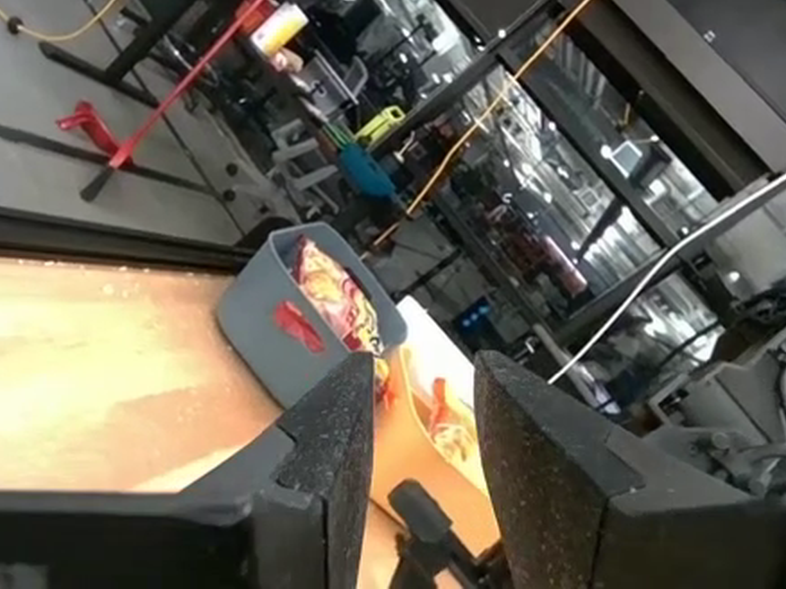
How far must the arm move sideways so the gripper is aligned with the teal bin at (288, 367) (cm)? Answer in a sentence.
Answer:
Relative to the jaws, the side-to-side position of the teal bin at (288, 367) is 7.3 cm left.
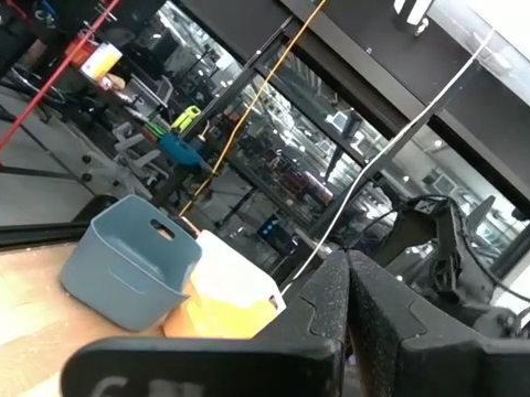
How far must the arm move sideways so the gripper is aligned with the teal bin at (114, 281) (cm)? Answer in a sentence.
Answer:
Relative to the jaws, the side-to-side position of the teal bin at (114, 281) is 23.3 cm left.
